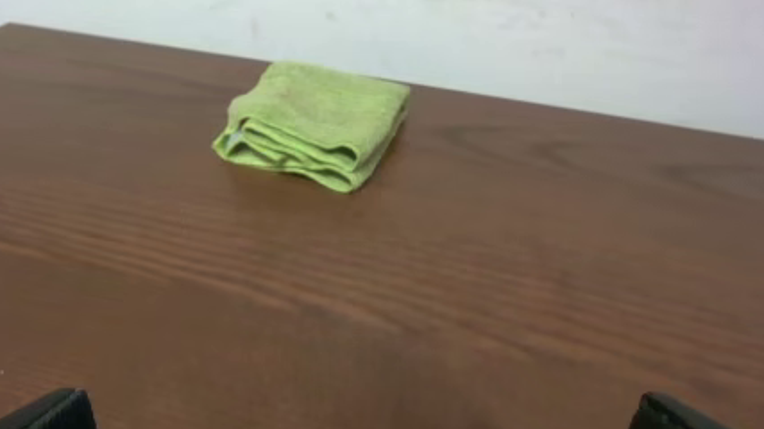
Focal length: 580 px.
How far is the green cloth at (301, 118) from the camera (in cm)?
47.1
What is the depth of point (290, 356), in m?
0.309
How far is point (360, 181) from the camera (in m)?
0.441
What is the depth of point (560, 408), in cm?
29.4
